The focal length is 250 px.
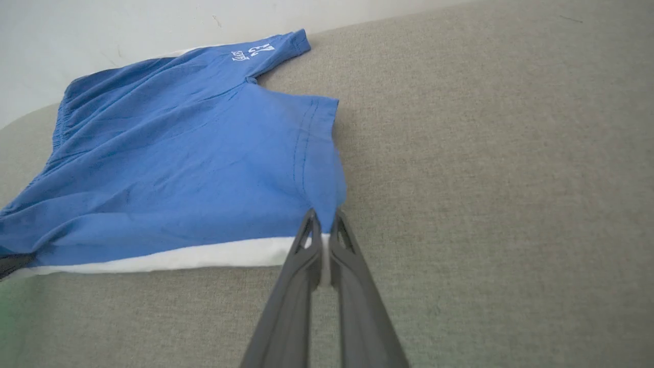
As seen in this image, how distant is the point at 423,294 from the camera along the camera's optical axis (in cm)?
13.7

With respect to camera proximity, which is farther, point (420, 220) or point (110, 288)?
point (110, 288)

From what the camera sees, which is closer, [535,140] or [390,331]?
[390,331]

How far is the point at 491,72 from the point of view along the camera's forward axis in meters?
0.206

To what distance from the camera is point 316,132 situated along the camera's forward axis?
16.0 centimetres

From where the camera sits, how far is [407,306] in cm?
13.6

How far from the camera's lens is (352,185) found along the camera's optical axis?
17.6 cm

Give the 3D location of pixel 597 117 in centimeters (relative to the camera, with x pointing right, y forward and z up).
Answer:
(19.1, 16.7, 4.6)

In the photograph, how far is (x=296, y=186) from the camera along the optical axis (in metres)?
0.140

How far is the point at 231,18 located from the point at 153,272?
16.63 inches

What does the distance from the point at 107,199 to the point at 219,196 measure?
99 millimetres

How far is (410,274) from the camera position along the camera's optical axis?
14.2cm

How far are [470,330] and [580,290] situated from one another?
6.0cm

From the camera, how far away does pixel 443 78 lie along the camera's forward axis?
0.700 ft

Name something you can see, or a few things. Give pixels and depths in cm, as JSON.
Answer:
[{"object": "garment", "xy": [179, 169], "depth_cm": 19.8}]

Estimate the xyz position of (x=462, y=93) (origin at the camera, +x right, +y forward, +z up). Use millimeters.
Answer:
(111, 200, 72)

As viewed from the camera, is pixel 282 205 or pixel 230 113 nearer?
pixel 282 205

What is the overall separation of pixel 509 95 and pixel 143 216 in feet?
0.925
